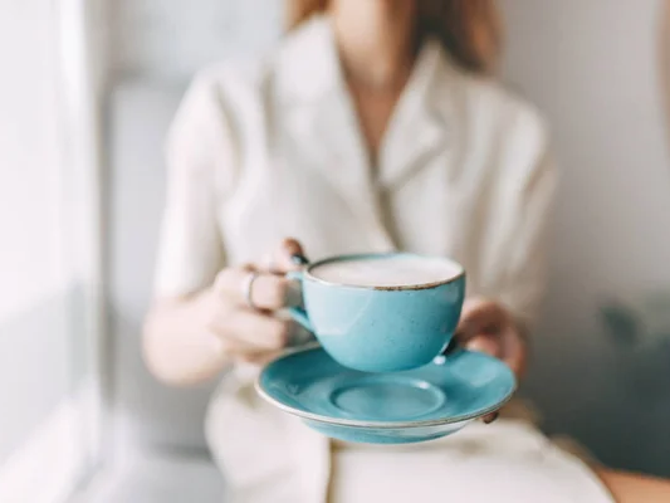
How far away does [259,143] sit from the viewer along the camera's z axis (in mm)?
790

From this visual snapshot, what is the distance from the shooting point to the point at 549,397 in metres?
1.23

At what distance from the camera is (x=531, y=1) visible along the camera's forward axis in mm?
1103

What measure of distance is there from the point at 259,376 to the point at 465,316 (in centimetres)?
20

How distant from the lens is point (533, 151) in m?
0.88

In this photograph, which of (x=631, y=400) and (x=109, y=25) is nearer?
(x=109, y=25)

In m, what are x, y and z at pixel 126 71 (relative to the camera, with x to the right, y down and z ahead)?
(-0.30, -0.26, 1.05)

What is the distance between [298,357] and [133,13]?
2.18 feet

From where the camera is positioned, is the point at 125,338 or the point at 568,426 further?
the point at 568,426

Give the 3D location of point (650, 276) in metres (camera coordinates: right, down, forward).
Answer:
(0.50, 0.04, 1.18)

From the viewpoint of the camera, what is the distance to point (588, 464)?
0.77m

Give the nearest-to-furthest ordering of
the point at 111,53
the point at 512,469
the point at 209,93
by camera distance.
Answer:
the point at 512,469
the point at 209,93
the point at 111,53

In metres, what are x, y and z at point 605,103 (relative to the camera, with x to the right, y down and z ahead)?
(0.41, -0.22, 1.13)

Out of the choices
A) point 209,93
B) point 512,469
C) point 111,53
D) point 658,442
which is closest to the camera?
point 512,469

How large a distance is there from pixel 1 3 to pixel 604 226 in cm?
89

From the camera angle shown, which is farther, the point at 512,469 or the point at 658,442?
the point at 658,442

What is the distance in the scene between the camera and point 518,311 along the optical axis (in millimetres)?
871

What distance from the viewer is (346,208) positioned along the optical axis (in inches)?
31.8

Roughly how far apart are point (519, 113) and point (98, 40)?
0.55 meters

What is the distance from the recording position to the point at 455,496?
62 centimetres

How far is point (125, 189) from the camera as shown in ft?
2.94

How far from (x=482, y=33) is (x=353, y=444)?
1.79ft

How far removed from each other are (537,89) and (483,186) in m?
0.34
